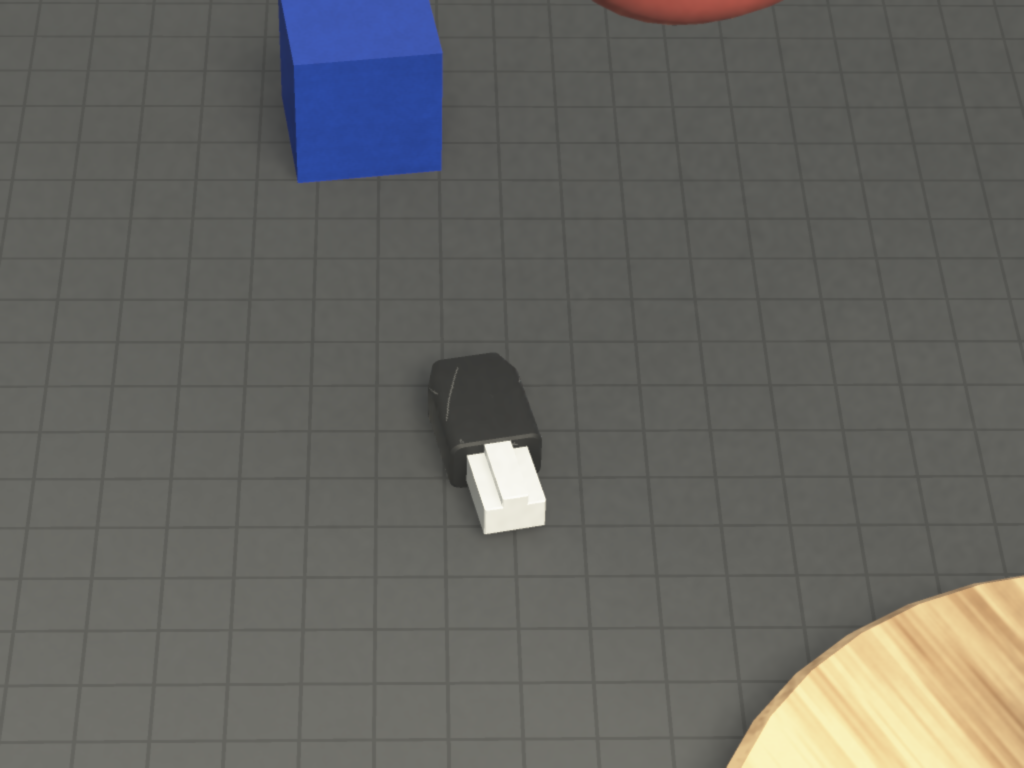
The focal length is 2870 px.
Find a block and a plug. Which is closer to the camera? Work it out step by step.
Block: at (361, 87), depth ≈ 59.8 cm
Plug: at (488, 438), depth ≈ 53.9 cm
Depths: 53.9 < 59.8
Answer: plug
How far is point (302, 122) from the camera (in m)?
0.60
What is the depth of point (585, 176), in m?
0.62
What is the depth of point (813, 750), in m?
0.48
